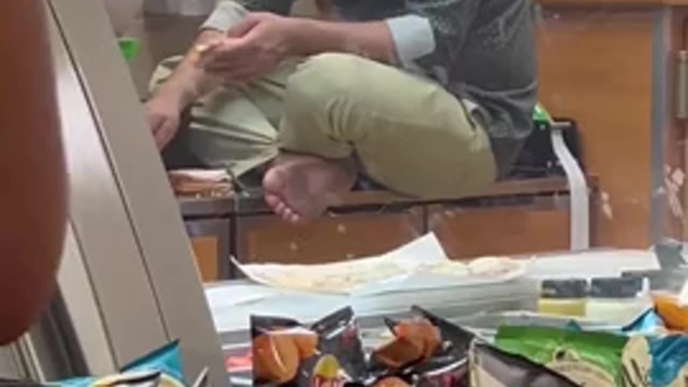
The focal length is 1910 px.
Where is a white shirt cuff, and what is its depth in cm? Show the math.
Pixel: (411, 38)
Endpoints: (404, 15), (415, 66)
Apparent span = sqrt((415 - 404)^2 + (66 - 15)^2) = 52 px
True span ≈ 8.7 cm
Depth = focal length * true span / apparent span = 1910 * 8.7 / 52 = 319.6 cm
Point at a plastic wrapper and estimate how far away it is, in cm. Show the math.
Pixel: (581, 354)
Endpoints: (497, 337), (650, 366)
Apparent span = sqrt((650 - 497)^2 + (366 - 337)^2) = 156 px
True span ≈ 18.5 cm
Depth = focal length * true span / apparent span = 1910 * 18.5 / 156 = 226.5 cm
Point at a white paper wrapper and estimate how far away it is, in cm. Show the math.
Pixel: (389, 272)
Endpoints: (249, 277), (525, 266)
Apparent span = sqrt((525 - 249)^2 + (277 - 266)^2) = 276 px
True span ≈ 41.6 cm
Depth = focal length * true span / apparent span = 1910 * 41.6 / 276 = 287.9 cm
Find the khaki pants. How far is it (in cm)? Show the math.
Pixel: (349, 125)
Endpoints: (156, 76), (489, 144)
Apparent span = sqrt((489 - 156)^2 + (144 - 76)^2) = 340 px
True span ≈ 55.0 cm
Depth = focal length * true span / apparent span = 1910 * 55.0 / 340 = 309.0 cm
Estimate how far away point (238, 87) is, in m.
3.06
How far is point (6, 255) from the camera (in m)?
1.75
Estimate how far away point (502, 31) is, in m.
3.31
